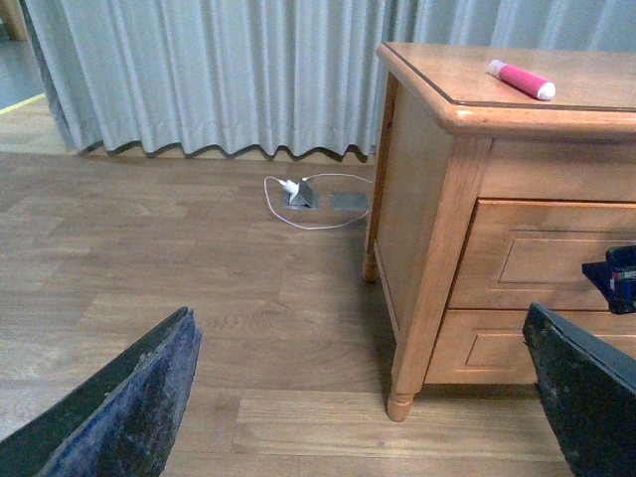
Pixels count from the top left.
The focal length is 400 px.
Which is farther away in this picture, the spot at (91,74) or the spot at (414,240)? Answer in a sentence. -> Of the two, the spot at (91,74) and the spot at (414,240), the farther is the spot at (91,74).
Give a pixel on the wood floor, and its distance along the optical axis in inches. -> (150,269), 38.6 inches
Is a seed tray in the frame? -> no
